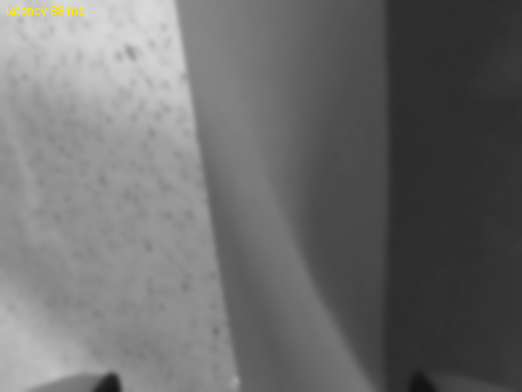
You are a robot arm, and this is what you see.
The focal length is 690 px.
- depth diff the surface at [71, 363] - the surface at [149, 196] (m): 0.105
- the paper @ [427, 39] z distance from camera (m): 0.099
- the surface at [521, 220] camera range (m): 0.105
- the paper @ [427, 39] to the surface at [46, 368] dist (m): 0.281
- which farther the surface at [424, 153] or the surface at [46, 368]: surface at [46, 368]
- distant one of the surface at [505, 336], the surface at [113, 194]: surface at [113, 194]
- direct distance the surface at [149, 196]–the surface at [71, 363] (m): 0.136
